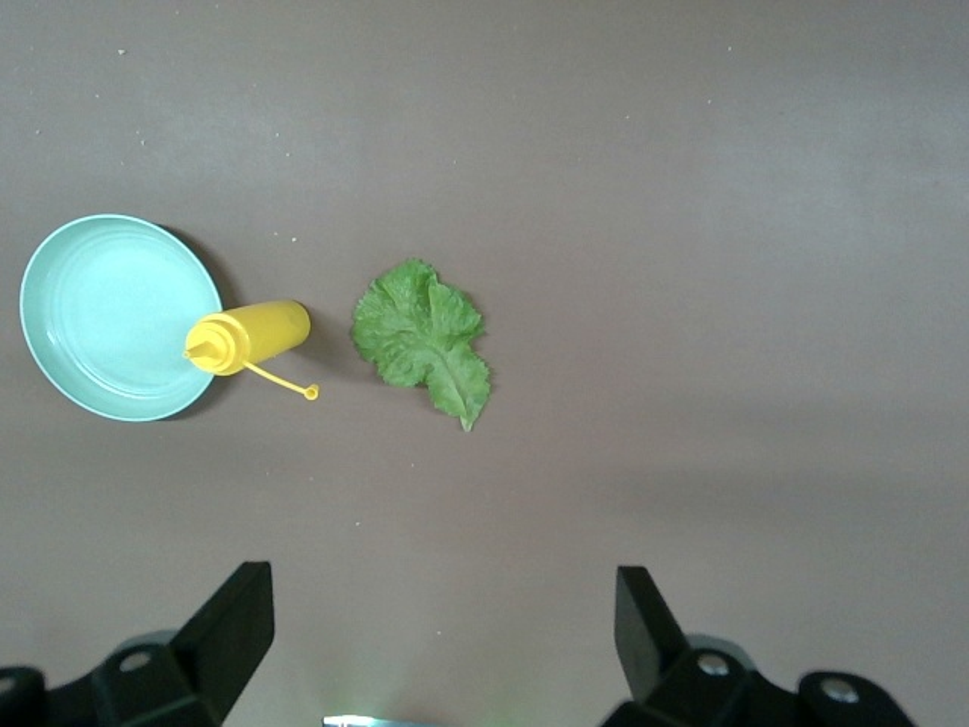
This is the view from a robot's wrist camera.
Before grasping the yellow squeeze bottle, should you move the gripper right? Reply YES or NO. NO
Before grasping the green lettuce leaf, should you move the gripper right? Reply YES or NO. NO
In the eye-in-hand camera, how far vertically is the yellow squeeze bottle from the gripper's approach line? You need 47 millimetres up.
